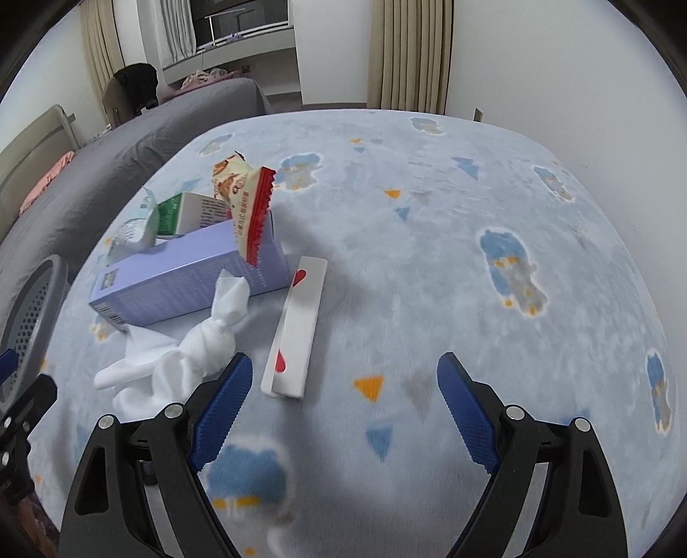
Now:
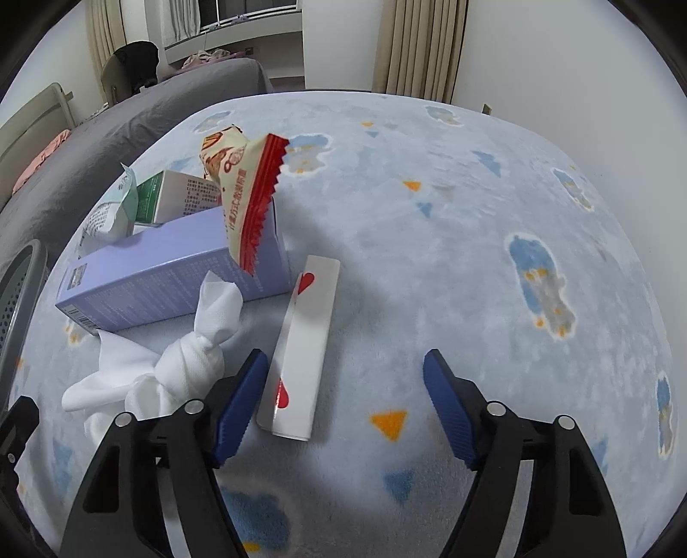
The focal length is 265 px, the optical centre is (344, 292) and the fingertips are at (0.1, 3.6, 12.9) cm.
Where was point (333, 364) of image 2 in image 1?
[323, 339]
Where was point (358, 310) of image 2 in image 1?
[343, 297]
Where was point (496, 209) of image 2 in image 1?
[469, 208]
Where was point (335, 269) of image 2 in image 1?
[323, 266]
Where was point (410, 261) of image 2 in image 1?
[388, 257]
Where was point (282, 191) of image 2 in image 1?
[280, 205]
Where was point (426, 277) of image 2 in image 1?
[402, 269]
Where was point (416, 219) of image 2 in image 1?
[394, 223]
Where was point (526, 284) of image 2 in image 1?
[495, 271]
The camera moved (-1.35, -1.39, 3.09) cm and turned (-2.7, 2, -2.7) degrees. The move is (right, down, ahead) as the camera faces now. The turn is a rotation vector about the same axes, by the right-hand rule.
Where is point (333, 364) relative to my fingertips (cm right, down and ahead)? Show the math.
In image 1: (323, 339)
Lens distortion: small
With the camera's turn undone = (323, 339) rotated by (2.7, -2, 2.7) degrees = (312, 325)
Parallax in y = 325 − 364 = -39 px
Pixels from centre = 325 − 292 = 33 px
Depth = (focal length × move down − pixels from centre × move ahead) / parallax = (265 × (-1.39) − 33 × 3.09) / (-39) = (-368.35 − 101.97) / (-39) = -470.32 / (-39) = 12.1 cm
Right of the camera = (x − centre x) × depth / focal length = (333 − 344) × 12.1 / 265 = -0.5 cm
Down from the camera = (y − centre y) × depth / focal length = (364 − 292) × 12.1 / 265 = 3.3 cm
Offset = (right, down, depth) − fingertips = (-0.5, 3.3, 12.1) − (0.1, 3.6, 12.9) = (-0.6, -0.3, -0.8) cm
Is that point where the fingertips would close? yes
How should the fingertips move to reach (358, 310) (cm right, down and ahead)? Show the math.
In image 1: (343, 297)
Lens distortion: small
With the camera's turn undone = (343, 297) rotated by (2.7, -2, 2.7) degrees = (334, 284)
Parallax in y = 284 − 310 = -26 px
Pixels from centre = 284 − 292 = -8 px
Depth = (focal length × move down − pixels from centre × move ahead) / parallax = (265 × (-1.39) − (-8) × 3.09) / (-26) = (-368.35 − (-24.72)) / (-26) = -343.63 / (-26) = 13.2 cm
Right of the camera = (x − centre x) × depth / focal length = (358 − 344) × 13.2 / 265 = 0.7 cm
Down from the camera = (y − centre y) × depth / focal length = (310 − 292) × 13.2 / 265 = 0.9 cm
Offset = (right, down, depth) − fingertips = (0.7, 0.9, 13.2) − (0.1, 3.6, 12.9) = (0.6, -2.7, 0.3) cm
Is that point where the fingertips would close? no
